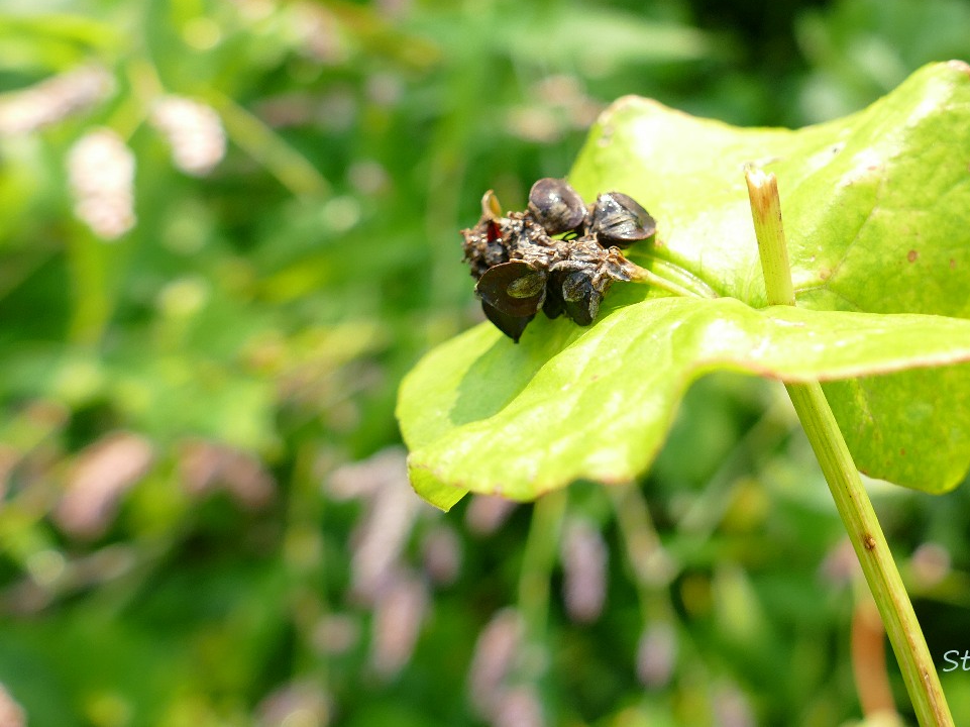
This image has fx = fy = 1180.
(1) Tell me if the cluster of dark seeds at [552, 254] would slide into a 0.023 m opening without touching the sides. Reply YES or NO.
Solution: YES
